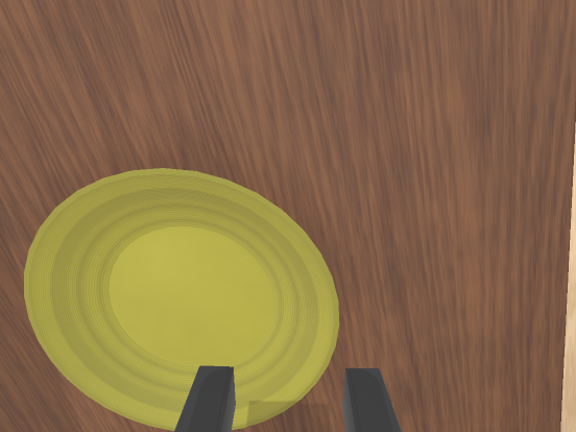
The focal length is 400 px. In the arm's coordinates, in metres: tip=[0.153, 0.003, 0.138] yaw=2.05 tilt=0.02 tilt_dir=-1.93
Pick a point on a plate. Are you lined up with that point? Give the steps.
Plate: at (180, 295)
Spot straight below the gripper: (295, 234)
Offset right in the image ≈ -0.073 m
Offset up in the image ≈ -0.052 m
Image right, in the arm's axes = (cos(yaw), sin(yaw)) = (cos(2.05), sin(2.05)) = (-0.461, 0.887)
Image up, in the arm's axes = (-sin(yaw), cos(yaw)) = (-0.887, -0.461)
Move = offset right × image right + offset up × image up = -0.073 × (-0.461, 0.887) + (-0.052) × (-0.887, -0.461) = (0.080, -0.041) m
Target = tip + move = (0.153, 0.003) + (0.080, -0.041) = (0.233, -0.038) m
Length of the move = √(0.080² + (-0.041)²) = 0.090 m
Lined up (within 0.02 m)? 0.090 ≥ 0.02, so no
